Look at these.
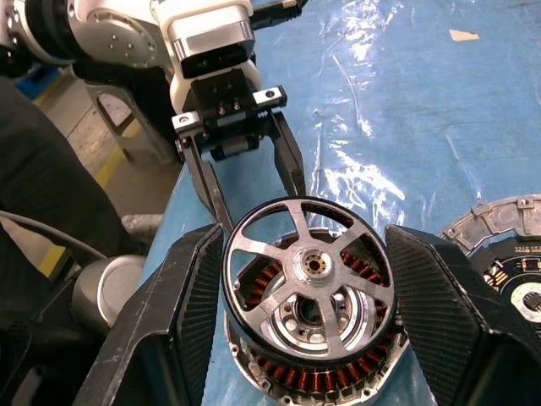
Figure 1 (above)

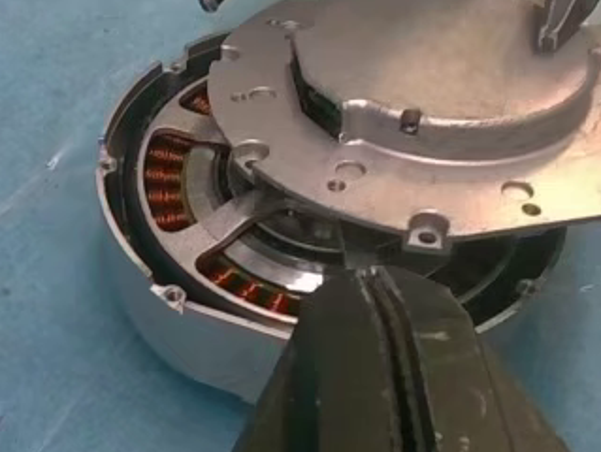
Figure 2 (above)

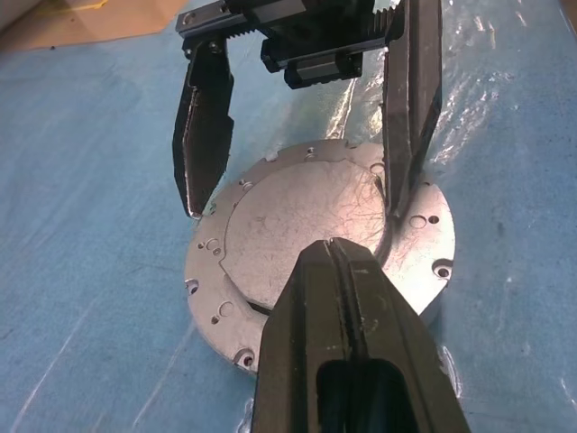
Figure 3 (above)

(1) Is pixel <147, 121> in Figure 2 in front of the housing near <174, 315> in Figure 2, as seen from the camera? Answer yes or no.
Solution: No
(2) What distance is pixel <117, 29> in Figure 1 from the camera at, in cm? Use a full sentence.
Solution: Pixel <117, 29> in Figure 1 sits 24.2 cm from the camera.
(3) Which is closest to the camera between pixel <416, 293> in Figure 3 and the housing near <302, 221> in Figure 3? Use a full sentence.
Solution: When pixel <416, 293> in Figure 3 and the housing near <302, 221> in Figure 3 are compared by distance to the camera, the closer is pixel <416, 293> in Figure 3.
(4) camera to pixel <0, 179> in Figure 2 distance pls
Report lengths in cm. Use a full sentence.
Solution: The range from the camera to pixel <0, 179> in Figure 2 is 18.1 cm.
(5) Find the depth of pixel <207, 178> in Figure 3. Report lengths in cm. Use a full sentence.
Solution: Pixel <207, 178> in Figure 3 is at a depth of 15.1 cm.
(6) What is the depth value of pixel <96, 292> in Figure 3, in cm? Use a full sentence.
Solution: The distance from the camera to pixel <96, 292> in Figure 3 is 17.9 cm.
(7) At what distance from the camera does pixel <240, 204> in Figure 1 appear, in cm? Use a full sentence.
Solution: From where the picture was taken, pixel <240, 204> in Figure 1 is about 27.2 cm away.
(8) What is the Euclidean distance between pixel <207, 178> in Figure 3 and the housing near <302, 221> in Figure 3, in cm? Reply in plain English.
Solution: Straight-line distance, pixel <207, 178> in Figure 3 to the housing near <302, 221> in Figure 3: 4.7 cm.
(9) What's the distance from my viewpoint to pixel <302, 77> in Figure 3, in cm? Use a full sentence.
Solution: The range from the camera to pixel <302, 77> in Figure 3 is 15.1 cm.
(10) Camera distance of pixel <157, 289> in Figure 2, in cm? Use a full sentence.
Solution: The estimated depth of pixel <157, 289> in Figure 2 from the camera is 13.1 cm.
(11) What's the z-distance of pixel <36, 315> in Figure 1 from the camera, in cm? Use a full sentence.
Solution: By my estimate, pixel <36, 315> in Figure 1 is 31.5 cm from the camera.
